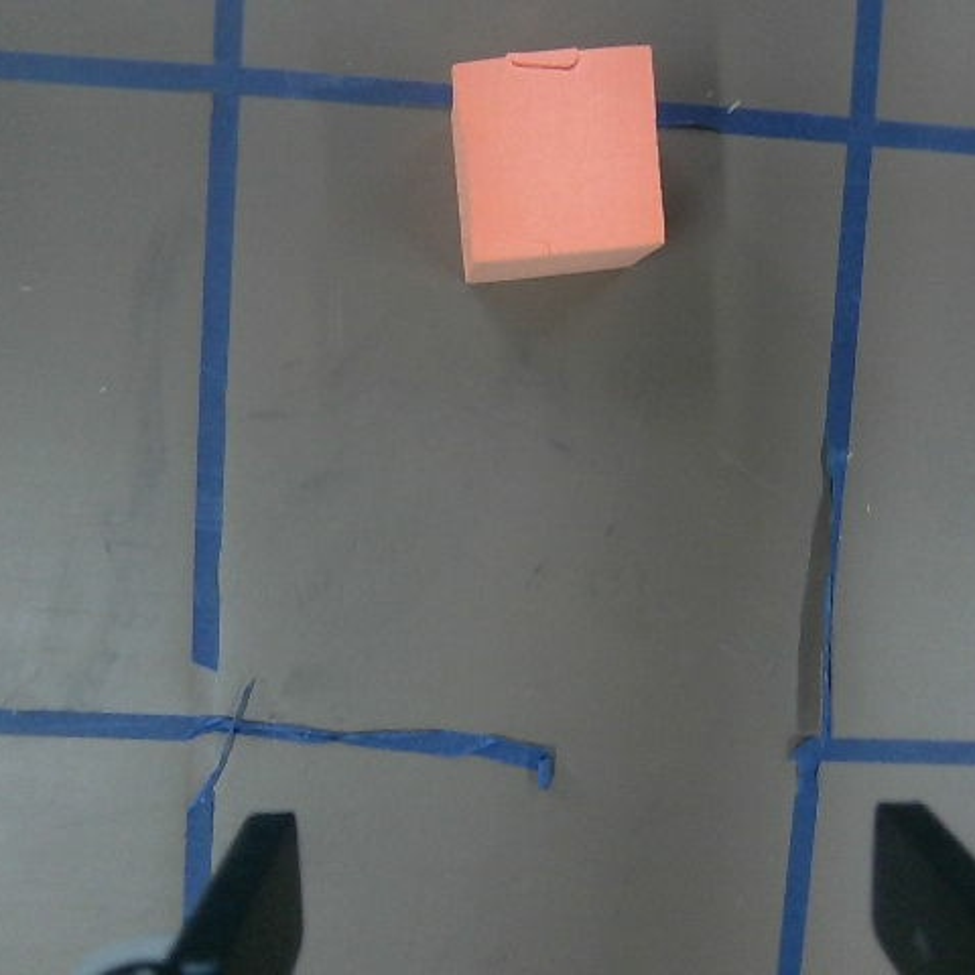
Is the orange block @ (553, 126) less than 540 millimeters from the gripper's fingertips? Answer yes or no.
yes
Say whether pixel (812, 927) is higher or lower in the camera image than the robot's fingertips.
lower
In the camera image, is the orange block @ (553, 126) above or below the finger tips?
above
